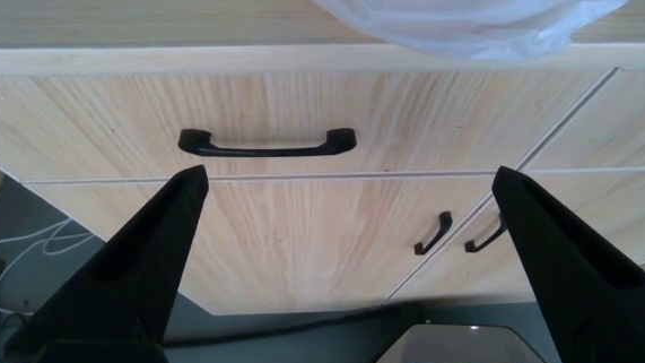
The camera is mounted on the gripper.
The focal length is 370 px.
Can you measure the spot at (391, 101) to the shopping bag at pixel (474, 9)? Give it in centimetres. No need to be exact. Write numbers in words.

eight centimetres

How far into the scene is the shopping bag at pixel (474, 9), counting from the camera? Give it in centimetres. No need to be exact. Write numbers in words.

nineteen centimetres

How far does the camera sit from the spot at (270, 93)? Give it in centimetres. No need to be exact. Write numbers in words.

twenty-four centimetres

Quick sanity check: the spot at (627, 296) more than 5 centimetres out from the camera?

yes

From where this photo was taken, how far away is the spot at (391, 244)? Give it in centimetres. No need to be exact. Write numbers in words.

fifty centimetres

